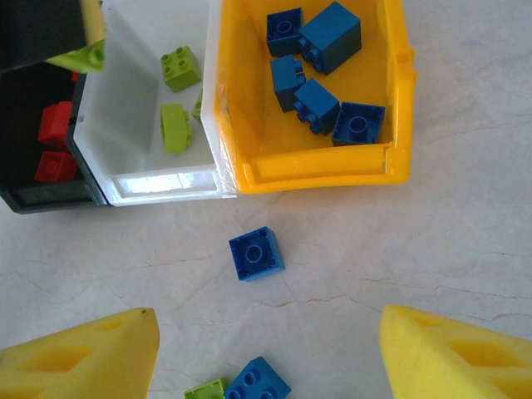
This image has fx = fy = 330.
If a spotlight sweeping sideways lit the lime green brick at (179,66) first and then the small blue plastic lego brick at (331,37), which way was it moving, right or left? -> right
Listing the lime green brick at (179,66) and the small blue plastic lego brick at (331,37) by position from left to right, someone accidentally reversed the order. Which ended up last, the lime green brick at (179,66) or the small blue plastic lego brick at (331,37)? -> the lime green brick
